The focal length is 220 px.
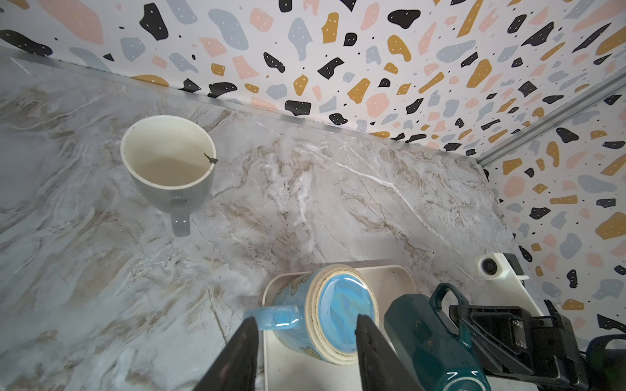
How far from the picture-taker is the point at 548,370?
220mm

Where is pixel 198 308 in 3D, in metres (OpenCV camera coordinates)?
(-0.133, 0.115, 0.264)

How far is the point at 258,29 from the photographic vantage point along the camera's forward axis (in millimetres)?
329

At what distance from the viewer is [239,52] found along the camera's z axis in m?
0.353

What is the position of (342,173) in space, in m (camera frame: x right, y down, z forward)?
(0.068, -0.061, 0.444)

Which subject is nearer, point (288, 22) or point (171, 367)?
point (171, 367)

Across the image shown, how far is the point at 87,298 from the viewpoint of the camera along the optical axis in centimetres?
22.9

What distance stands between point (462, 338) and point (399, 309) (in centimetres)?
7.3

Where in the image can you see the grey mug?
(168, 152)

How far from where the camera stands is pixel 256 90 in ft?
1.366

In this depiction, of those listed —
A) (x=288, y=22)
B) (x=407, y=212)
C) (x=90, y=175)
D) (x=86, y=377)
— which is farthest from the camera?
(x=407, y=212)

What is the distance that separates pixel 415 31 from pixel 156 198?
44.5 centimetres

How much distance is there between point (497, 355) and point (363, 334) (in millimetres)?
263

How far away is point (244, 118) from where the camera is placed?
0.399 metres

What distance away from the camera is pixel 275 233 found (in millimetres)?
339

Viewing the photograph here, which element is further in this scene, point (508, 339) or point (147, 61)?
point (147, 61)

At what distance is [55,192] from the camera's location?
25.3 centimetres

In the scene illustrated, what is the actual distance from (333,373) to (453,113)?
59.2 cm
